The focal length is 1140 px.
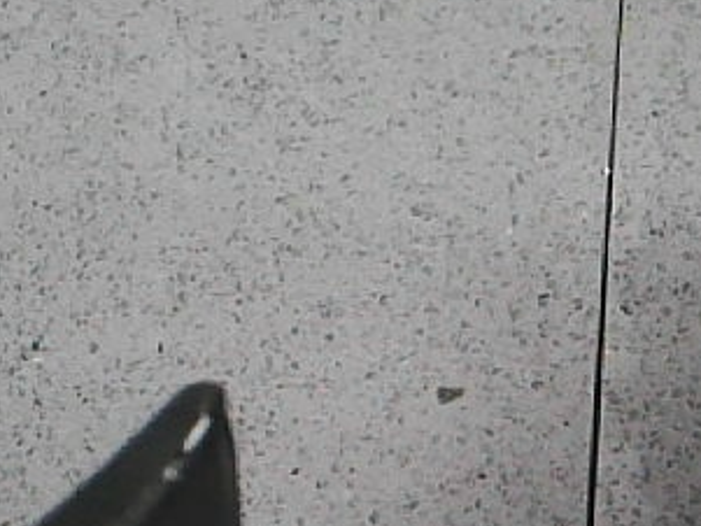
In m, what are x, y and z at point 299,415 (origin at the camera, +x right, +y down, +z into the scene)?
(-0.014, 0.043, 0.336)

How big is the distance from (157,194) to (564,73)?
0.431 feet

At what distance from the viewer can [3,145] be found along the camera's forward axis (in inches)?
14.86

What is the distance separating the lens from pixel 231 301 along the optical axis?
349 mm

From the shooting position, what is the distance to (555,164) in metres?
0.339

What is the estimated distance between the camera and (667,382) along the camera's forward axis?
317mm

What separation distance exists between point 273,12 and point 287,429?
13.3cm

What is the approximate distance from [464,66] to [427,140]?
27 mm

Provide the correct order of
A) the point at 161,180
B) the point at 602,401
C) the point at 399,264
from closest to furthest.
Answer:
1. the point at 602,401
2. the point at 399,264
3. the point at 161,180

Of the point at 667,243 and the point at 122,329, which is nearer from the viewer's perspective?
the point at 667,243

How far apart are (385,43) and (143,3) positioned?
8.3cm

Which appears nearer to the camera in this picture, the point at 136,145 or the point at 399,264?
the point at 399,264

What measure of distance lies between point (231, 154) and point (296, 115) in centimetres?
2.4

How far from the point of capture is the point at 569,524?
1.029 feet

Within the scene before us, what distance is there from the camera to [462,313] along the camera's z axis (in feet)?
1.094

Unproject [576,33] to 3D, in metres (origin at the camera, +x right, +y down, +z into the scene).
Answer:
(0.070, -0.071, 0.348)

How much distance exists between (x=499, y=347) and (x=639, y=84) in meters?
0.091

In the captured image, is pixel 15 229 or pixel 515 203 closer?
pixel 515 203

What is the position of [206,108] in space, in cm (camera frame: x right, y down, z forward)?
(-4.6, -4.9, 36.7)

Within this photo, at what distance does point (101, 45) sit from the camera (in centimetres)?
38.0

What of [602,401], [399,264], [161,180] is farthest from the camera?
[161,180]

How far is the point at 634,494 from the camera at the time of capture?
1.024ft

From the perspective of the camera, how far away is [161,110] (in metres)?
0.369
